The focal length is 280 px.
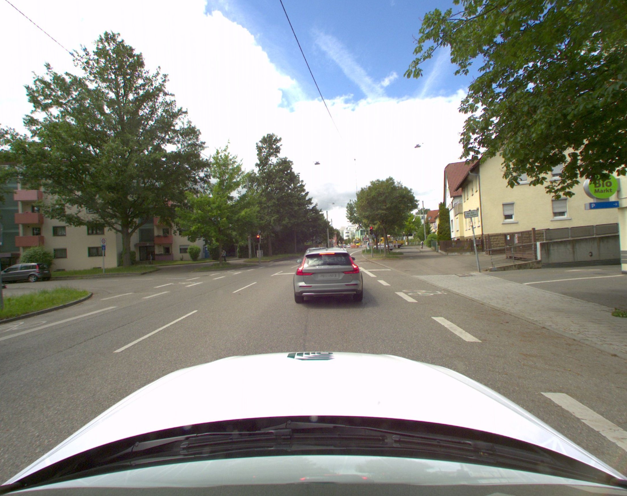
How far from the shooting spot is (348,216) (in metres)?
43.9

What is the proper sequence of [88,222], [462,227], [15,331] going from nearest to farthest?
1. [15,331]
2. [88,222]
3. [462,227]

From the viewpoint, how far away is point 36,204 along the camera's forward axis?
33326 mm

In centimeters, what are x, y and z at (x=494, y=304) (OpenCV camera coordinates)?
(444, 138, 700)

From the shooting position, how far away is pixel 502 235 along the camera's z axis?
23605 millimetres

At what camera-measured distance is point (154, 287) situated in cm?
1375

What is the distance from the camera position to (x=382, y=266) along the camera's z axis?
18.6m

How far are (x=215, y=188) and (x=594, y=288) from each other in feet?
78.7

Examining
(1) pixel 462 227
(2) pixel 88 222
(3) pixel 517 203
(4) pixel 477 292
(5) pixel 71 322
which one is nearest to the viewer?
(5) pixel 71 322

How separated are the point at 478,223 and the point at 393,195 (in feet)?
29.7

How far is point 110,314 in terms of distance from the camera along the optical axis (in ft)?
25.0

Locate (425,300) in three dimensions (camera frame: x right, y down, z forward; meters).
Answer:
(3.05, 1.40, 7.67)

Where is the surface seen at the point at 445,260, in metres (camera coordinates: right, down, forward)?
(9.74, 0.88, 20.86)

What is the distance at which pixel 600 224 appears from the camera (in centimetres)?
1477

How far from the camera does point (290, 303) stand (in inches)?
302

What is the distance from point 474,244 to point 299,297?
22902mm

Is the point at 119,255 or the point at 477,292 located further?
the point at 119,255

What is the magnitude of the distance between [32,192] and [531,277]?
155ft

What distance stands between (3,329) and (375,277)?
469 inches

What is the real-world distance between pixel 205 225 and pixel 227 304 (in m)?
18.2

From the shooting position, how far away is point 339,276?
6962 millimetres

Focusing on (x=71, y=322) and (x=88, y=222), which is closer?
(x=71, y=322)

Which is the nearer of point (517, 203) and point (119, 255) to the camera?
point (517, 203)
